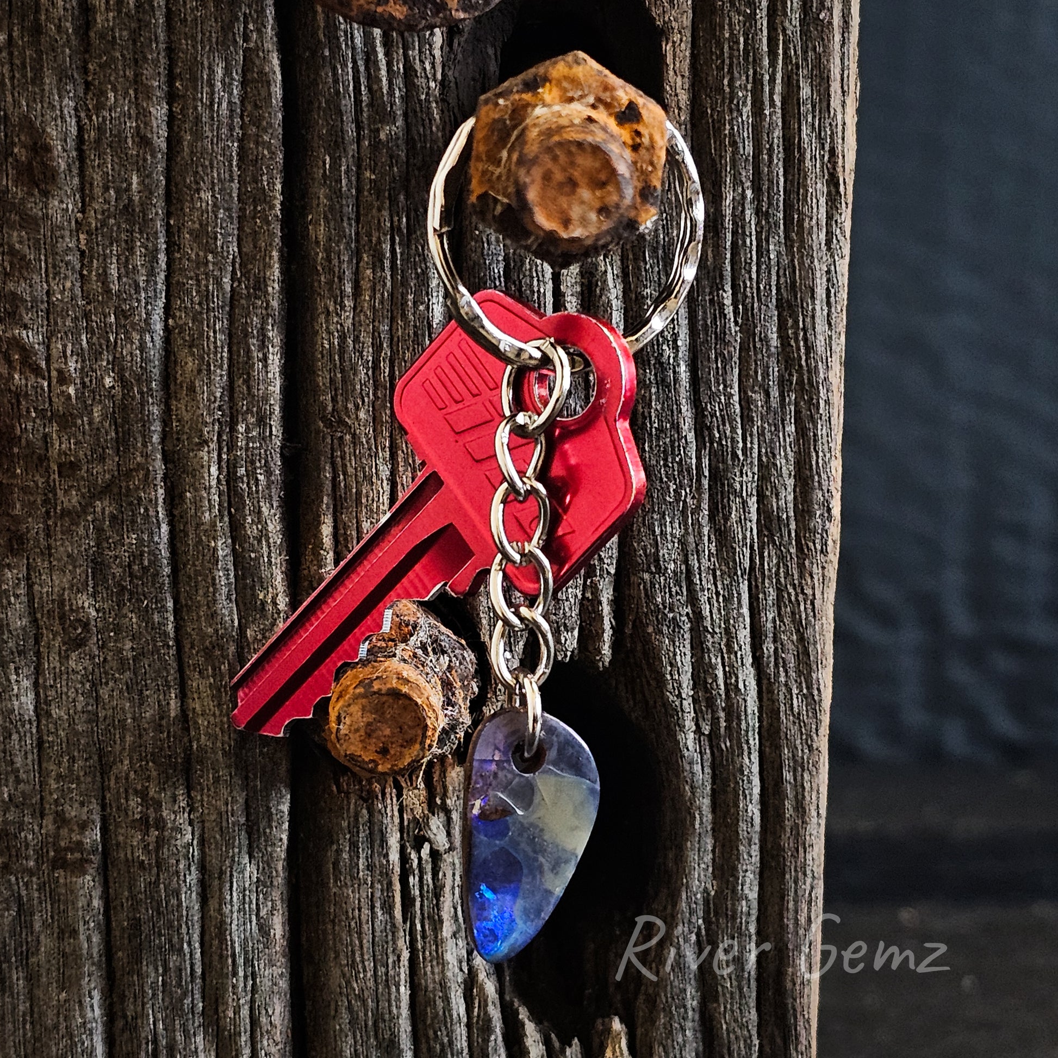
what is distance of the keychain to the camera
172 mm or so.
how far away is the boulder opal pendant from the camera in this shot
It's roughly 179 mm from the lens.
Looking at this photo, is the silver chain farther from the camera than point (111, 878)? Return a boolean.
False
How far is point (111, 878) located from the red key at pixel (460, 504)?
Estimated: 64 mm.
For this image, determine the depth of the red key.
It's 186 mm away.
